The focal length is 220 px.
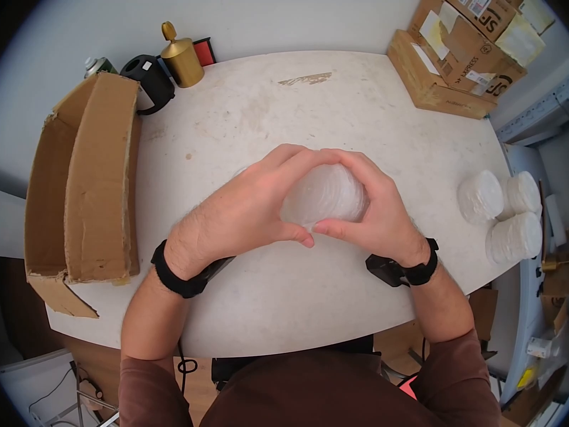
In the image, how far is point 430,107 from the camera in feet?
1.206

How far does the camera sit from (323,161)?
0.673 ft

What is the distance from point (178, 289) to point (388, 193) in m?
0.239

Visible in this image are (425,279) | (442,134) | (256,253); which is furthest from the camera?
(442,134)

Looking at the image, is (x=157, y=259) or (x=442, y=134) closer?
(x=157, y=259)

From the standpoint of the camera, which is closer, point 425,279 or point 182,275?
point 182,275

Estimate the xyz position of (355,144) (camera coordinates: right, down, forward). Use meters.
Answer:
(0.124, -0.122, 0.358)

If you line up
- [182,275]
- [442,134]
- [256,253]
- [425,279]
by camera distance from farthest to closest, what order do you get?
1. [442,134]
2. [256,253]
3. [425,279]
4. [182,275]

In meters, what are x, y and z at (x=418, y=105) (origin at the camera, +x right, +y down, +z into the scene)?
(0.292, -0.244, 0.371)

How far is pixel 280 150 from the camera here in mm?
224

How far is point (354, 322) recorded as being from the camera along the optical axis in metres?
0.306

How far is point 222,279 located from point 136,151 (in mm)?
309

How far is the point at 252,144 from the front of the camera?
0.358 meters

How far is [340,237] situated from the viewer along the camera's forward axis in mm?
222

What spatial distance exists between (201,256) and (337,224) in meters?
0.137

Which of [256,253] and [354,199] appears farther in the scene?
[256,253]

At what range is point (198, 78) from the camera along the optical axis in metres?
0.384

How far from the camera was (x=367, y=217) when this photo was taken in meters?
0.223

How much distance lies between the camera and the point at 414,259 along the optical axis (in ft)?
0.732

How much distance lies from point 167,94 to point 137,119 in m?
0.086

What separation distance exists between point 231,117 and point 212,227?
0.269m

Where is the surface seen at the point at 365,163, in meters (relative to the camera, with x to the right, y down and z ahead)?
(0.087, -0.055, 0.220)

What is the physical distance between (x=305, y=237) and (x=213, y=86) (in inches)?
14.67
